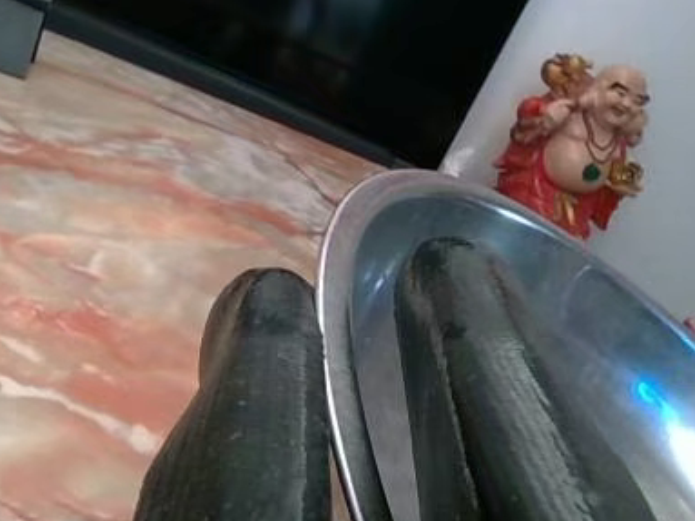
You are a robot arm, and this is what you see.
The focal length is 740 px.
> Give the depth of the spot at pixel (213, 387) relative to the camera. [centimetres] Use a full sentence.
The spot at pixel (213, 387) sits 7 centimetres from the camera.
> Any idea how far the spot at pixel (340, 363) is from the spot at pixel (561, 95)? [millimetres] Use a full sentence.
The straight-line distance between the spot at pixel (340, 363) and the spot at pixel (561, 95) is 1563 millimetres.
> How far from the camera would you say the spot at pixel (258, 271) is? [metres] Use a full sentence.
The distance from the camera to the spot at pixel (258, 271) is 0.10 metres.
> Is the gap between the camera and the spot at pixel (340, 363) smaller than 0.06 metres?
No
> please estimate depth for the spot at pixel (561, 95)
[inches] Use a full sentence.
From the lens, the spot at pixel (561, 95) is about 61 inches away.
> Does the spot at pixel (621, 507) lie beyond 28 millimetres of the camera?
Yes
